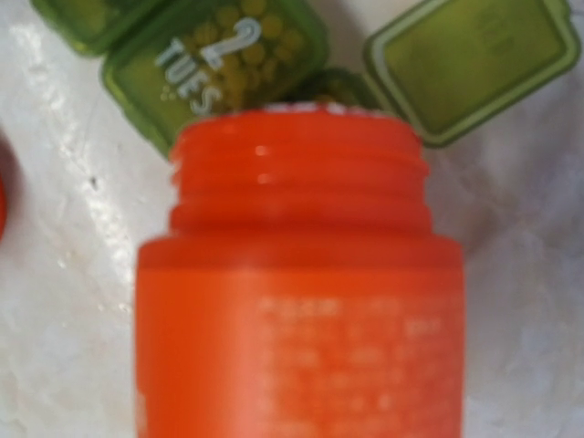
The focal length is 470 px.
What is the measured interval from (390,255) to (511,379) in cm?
12.2

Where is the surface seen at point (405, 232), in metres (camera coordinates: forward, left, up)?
(0.064, -0.017, -0.002)

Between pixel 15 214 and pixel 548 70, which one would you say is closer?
pixel 548 70

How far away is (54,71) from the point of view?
10.7 centimetres

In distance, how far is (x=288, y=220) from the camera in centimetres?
6.1

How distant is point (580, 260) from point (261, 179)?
0.400 ft

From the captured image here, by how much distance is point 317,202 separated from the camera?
0.061 m

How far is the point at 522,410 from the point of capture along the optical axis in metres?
0.155

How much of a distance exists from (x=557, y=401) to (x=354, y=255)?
5.92 inches

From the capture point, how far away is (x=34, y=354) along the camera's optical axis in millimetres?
136

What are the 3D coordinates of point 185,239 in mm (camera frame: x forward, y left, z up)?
(62, 14, -3)

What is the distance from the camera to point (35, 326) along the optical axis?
0.132m

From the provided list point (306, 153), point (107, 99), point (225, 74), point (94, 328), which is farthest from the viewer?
point (94, 328)

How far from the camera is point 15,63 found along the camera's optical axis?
0.105m

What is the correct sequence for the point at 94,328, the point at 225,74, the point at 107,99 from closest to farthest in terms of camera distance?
the point at 225,74 → the point at 107,99 → the point at 94,328

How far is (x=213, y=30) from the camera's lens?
0.272 ft

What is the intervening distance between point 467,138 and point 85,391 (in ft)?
0.463

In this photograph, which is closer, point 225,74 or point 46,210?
point 225,74

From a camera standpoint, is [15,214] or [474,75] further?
[15,214]

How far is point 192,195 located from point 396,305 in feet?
0.108

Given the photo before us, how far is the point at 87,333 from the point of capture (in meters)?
0.134

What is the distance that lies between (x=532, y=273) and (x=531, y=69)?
0.233 ft

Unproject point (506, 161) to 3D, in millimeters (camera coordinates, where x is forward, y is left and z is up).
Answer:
(121, -60, 16)
